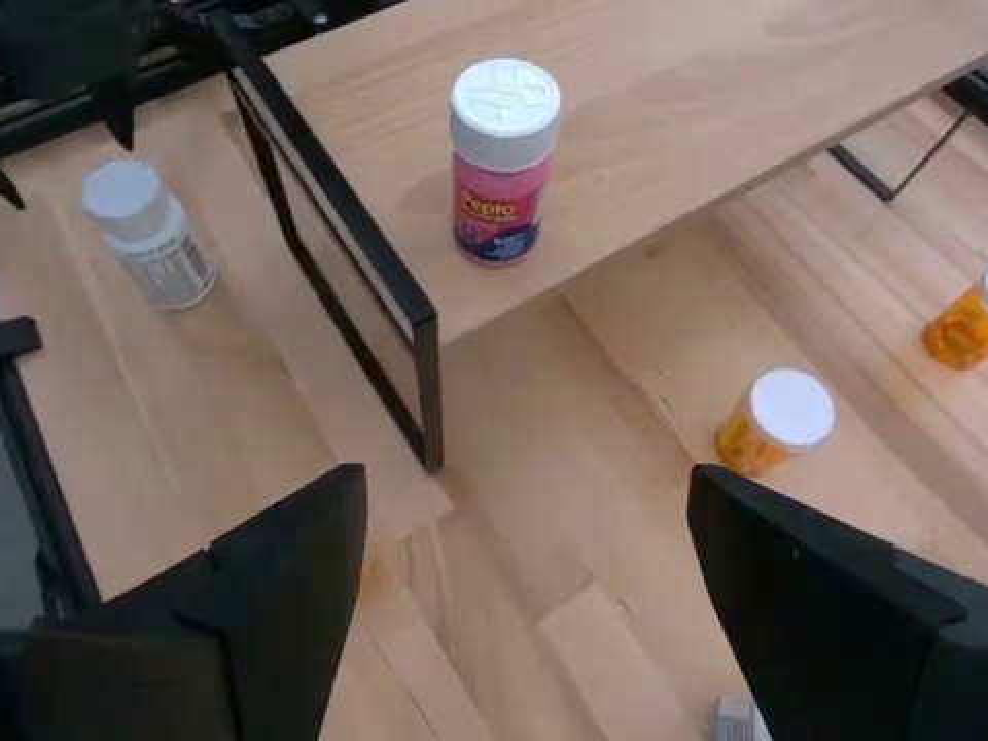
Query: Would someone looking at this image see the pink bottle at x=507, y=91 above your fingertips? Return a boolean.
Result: True
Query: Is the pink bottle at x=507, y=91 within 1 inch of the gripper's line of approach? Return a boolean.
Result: False
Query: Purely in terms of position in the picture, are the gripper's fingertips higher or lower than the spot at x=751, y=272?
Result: Lower
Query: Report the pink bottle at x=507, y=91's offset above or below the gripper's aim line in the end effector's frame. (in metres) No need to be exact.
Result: 0.07 metres up
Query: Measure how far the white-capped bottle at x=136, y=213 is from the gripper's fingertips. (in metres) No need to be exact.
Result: 0.35 metres
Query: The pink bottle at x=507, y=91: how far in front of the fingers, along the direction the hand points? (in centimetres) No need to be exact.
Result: 16 centimetres
